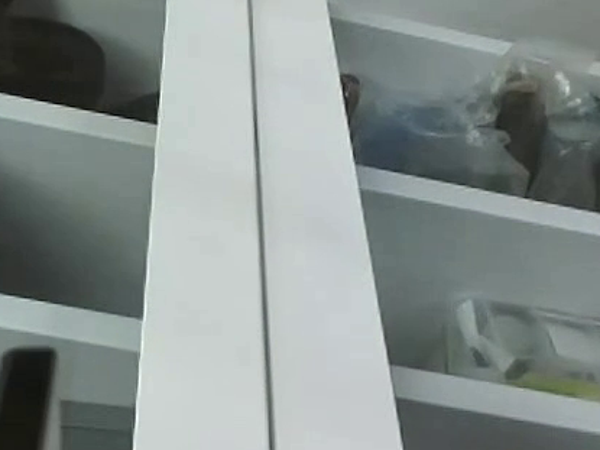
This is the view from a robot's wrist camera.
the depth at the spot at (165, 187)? 62.2 centimeters.
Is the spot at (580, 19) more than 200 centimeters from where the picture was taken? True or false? False.
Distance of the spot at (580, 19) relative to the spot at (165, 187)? 86.6 centimeters.
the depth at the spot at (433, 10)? 131.4 centimeters.
